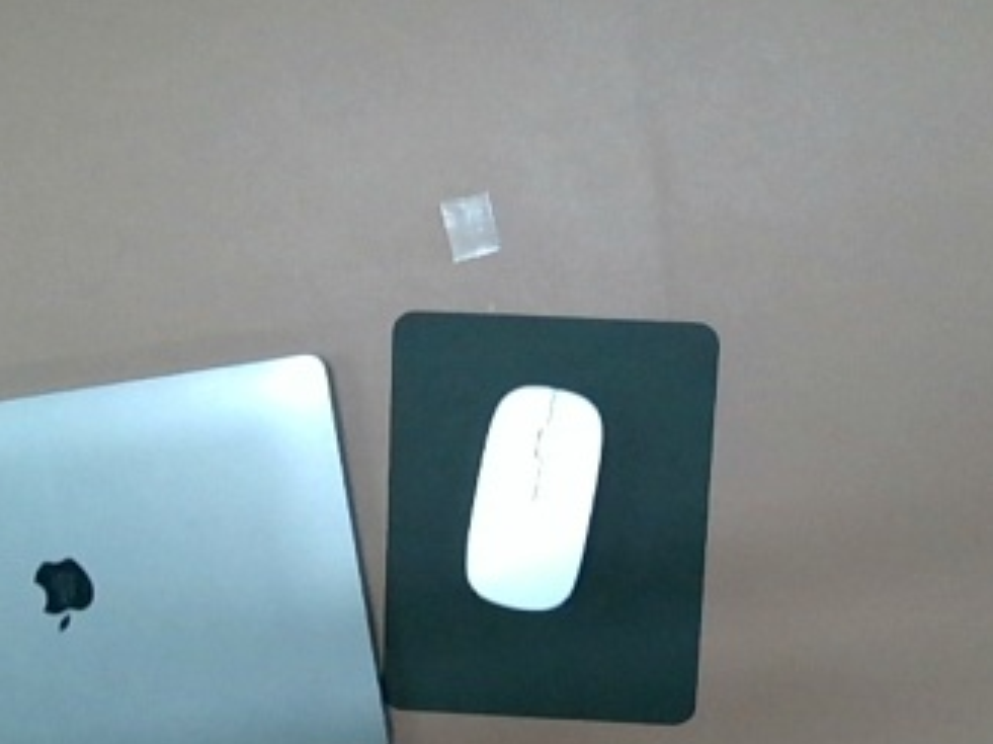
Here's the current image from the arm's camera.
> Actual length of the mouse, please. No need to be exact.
11 centimetres
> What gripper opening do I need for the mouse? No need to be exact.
6 centimetres
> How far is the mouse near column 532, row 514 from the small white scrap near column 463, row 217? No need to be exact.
15 centimetres
